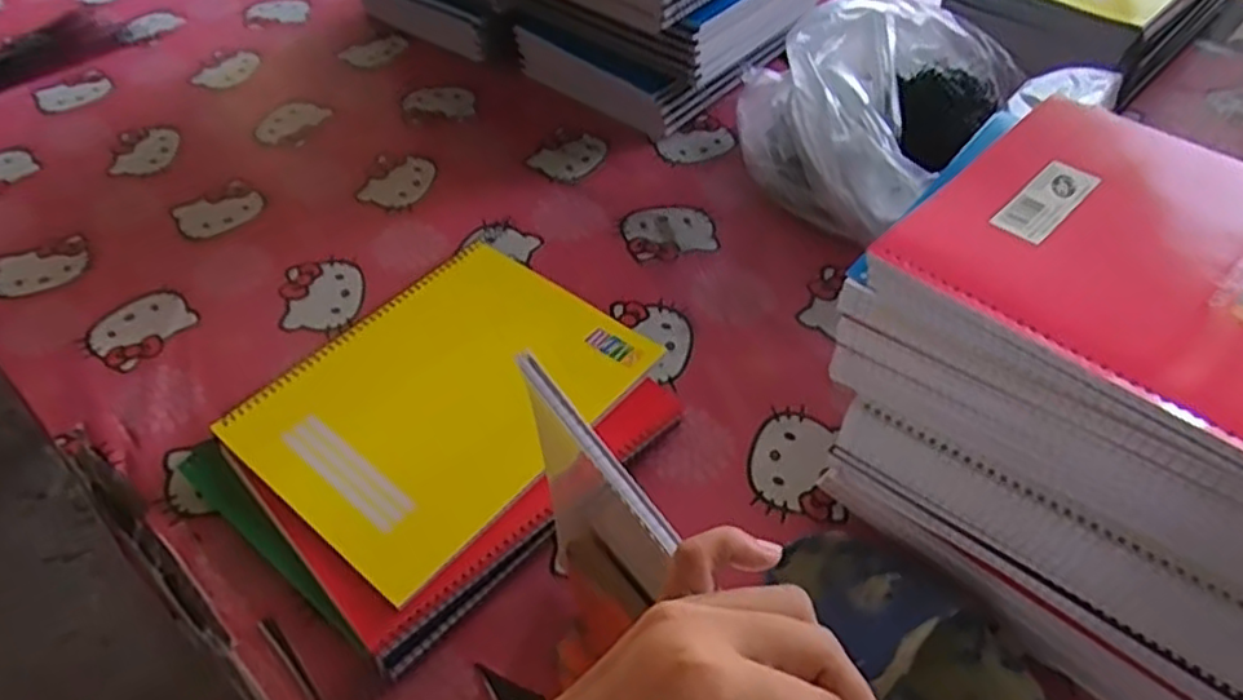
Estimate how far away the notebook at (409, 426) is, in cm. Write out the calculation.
Opposite edges: (304, 521), (559, 284)
Physical span ~ 24.5 cm
Apparent span = sqrt((559 - 304)**2 + (521 - 284)**2) = 348 px
Focal length ~ 810 px
Depth = focal length * physical span / apparent span = 810 * 24.5 / 348 = 57.0 cm
